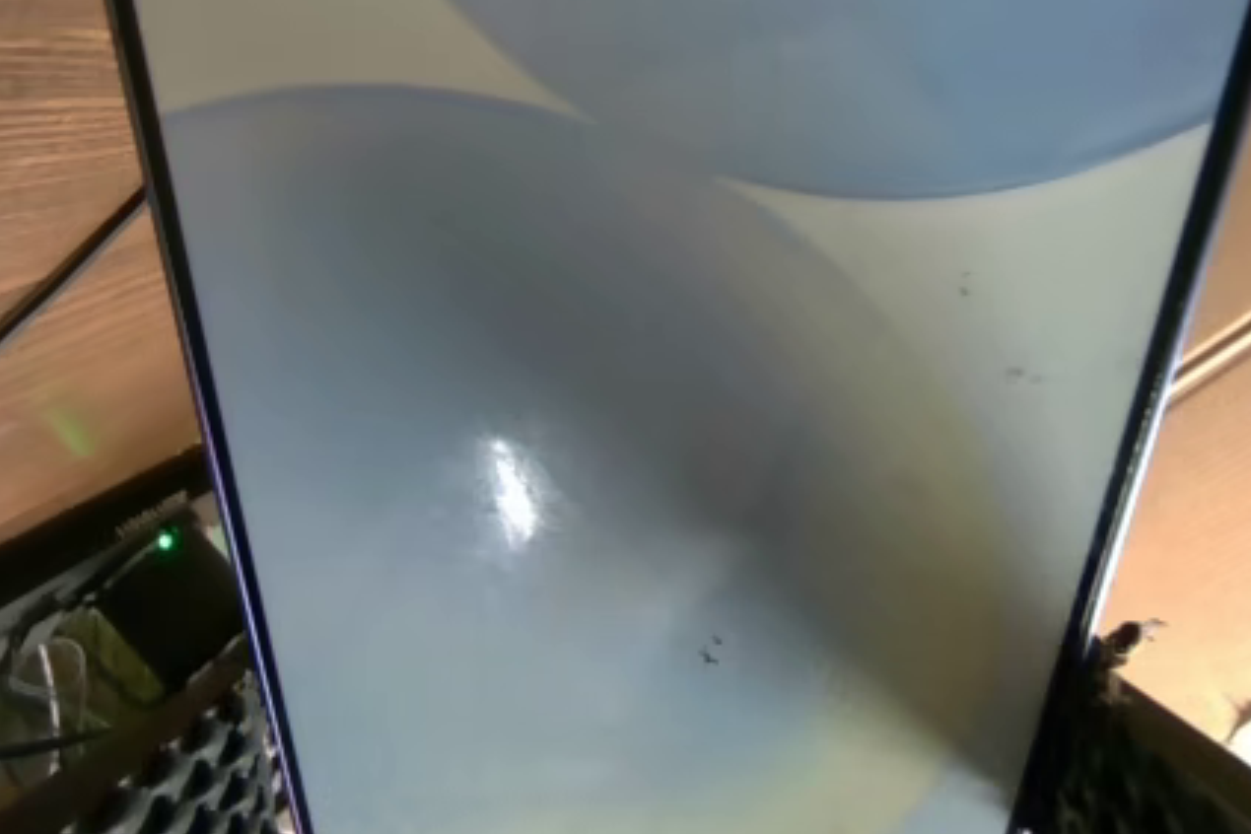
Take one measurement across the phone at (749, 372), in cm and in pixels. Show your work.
Actual size ~ 7.5 cm
Edge pixels: (196, 372), (1169, 372)
Size in the image = 1169 - 196 = 973 px
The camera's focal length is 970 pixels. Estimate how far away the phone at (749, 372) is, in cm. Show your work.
Depth = focal length * actual size / size in the image = 970 * 7.5 / 973 = 7.5 cm
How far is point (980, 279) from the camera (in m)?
0.070
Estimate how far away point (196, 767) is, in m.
0.076
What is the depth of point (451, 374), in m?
0.075
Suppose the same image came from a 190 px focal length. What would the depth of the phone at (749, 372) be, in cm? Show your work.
Depth = focal length * actual size / size in the image = 190 * 7.5 / 973 = 1.5 cm
